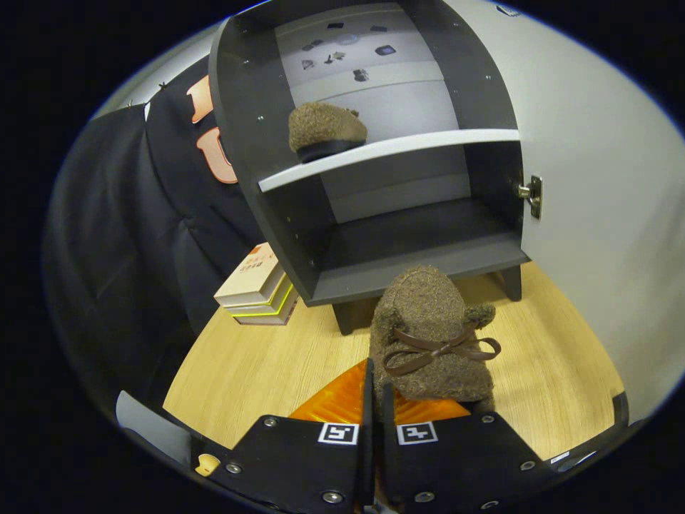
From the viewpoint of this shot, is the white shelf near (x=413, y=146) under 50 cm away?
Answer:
yes
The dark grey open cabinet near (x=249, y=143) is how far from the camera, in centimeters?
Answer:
Looks like 24.4 cm.
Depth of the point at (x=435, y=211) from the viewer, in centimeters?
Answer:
Estimated at 46.8 cm.
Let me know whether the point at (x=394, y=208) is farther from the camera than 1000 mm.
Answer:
no
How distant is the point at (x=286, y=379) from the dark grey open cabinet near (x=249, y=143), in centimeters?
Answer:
It's about 40.6 cm.
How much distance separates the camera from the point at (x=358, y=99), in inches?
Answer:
Its depth is about 15.5 in.
